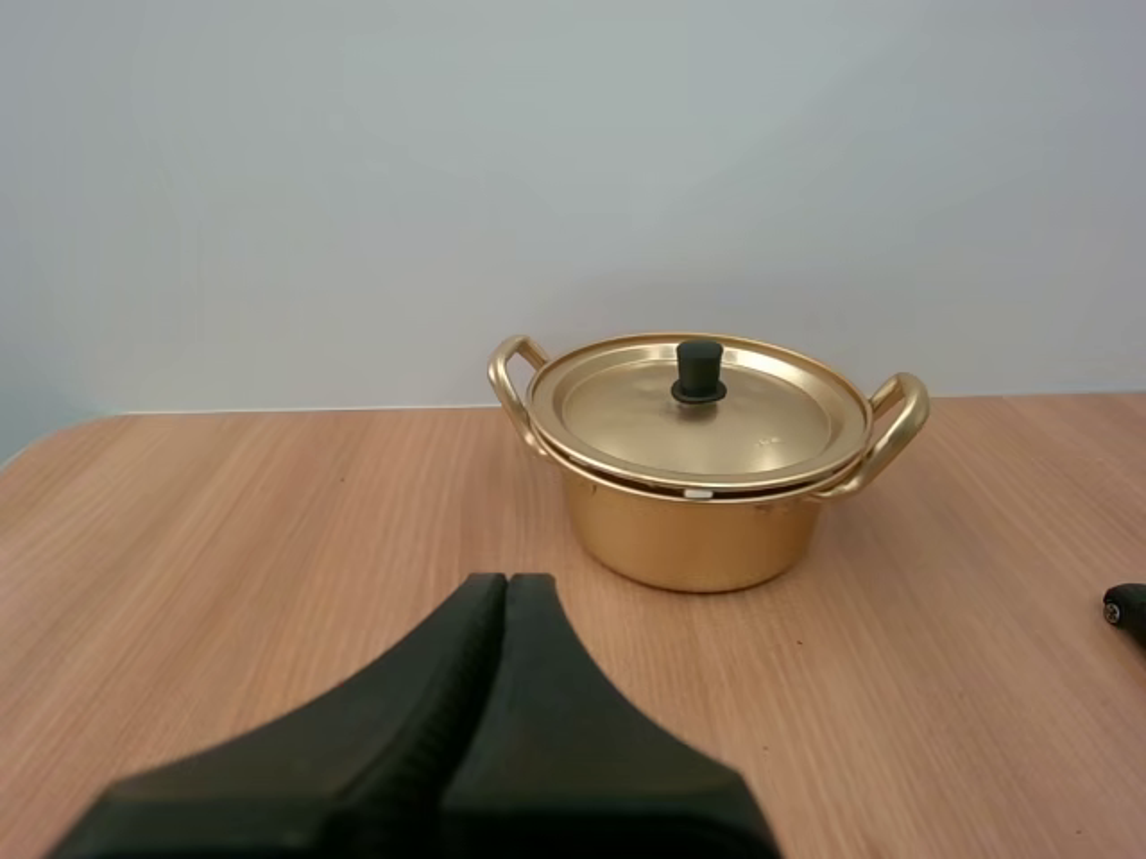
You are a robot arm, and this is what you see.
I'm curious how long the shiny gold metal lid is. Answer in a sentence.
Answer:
The real-world length of the shiny gold metal lid comes to approximately 162 mm.
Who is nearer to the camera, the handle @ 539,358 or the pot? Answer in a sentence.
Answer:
In the depth comparison of the handle @ 539,358 and the pot, the closer one is the pot.
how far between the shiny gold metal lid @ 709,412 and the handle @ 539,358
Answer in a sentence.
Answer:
The distance separating the shiny gold metal lid @ 709,412 and the handle @ 539,358 is roughly 107 mm.
